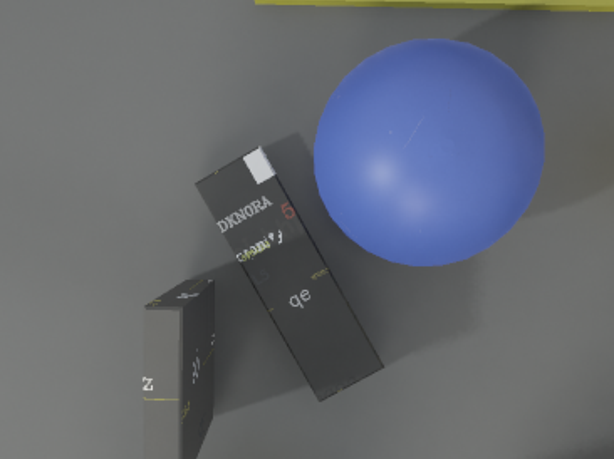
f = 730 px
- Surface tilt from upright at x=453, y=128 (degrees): 81°
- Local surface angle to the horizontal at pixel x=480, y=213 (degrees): 38°
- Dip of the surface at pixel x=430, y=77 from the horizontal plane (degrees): 35°
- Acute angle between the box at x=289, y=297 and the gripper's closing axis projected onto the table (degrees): 60°
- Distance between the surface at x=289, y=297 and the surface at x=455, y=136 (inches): 3.3 inches
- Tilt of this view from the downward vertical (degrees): 2°
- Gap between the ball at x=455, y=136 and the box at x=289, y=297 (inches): 0.6 inches
